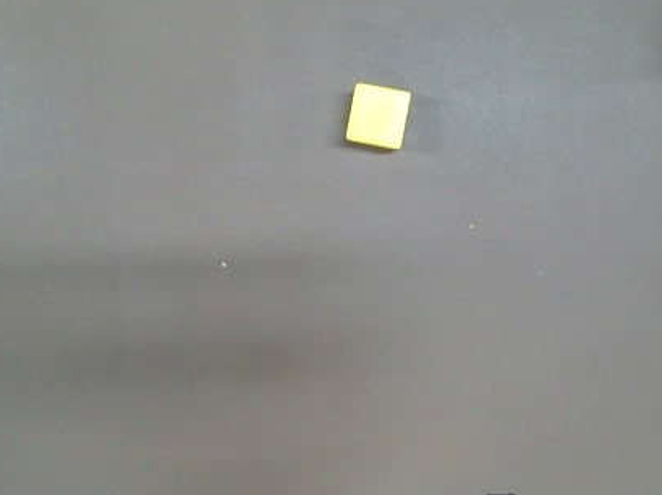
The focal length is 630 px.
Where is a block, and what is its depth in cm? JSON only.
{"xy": [379, 115], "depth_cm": 55.0}
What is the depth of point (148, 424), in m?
0.661
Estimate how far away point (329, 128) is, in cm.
59.8
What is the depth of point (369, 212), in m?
0.611
